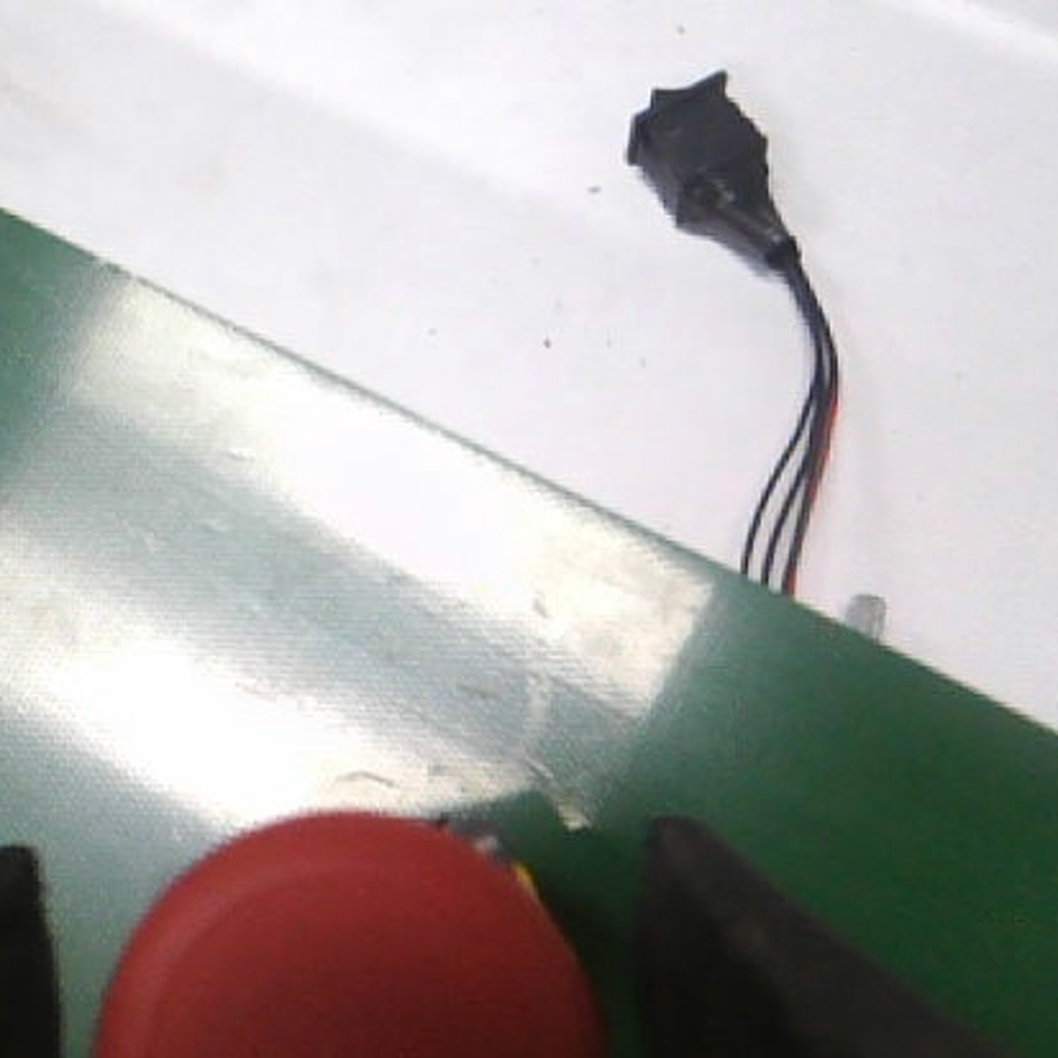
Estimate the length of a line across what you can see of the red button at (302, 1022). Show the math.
True size ≈ 3.8 cm
Opposite edges: (101, 1022), (600, 1022)
Size in pixels = 600 - 101 = 499 px
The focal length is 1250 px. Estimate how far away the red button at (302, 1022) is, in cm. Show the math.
Depth = focal length × true size / size in pixels = 1250 × 3.8 / 499 = 9.5 cm
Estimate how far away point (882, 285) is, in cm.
24.4
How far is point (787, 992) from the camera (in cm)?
8.4
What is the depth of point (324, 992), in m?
0.09
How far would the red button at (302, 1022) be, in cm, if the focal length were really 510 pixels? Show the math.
Depth = focal length × true size / size in pixels = 510 × 3.8 / 499 = 3.9 cm
